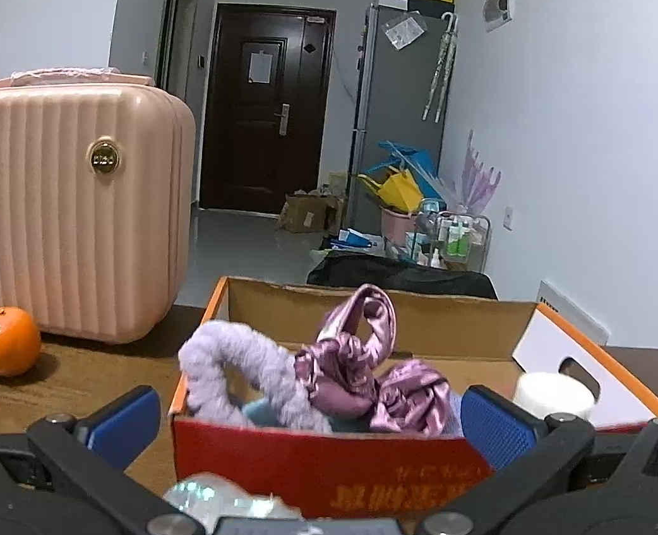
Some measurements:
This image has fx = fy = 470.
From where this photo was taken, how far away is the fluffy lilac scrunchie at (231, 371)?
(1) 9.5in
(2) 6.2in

1

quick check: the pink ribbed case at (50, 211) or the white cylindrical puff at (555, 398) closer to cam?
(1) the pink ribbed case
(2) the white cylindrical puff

2

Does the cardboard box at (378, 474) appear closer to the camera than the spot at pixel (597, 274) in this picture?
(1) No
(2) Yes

2

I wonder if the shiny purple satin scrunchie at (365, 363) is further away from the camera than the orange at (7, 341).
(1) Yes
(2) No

2

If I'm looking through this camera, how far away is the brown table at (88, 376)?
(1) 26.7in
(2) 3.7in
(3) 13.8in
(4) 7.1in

3

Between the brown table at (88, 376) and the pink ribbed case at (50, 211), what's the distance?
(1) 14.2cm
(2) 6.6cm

1

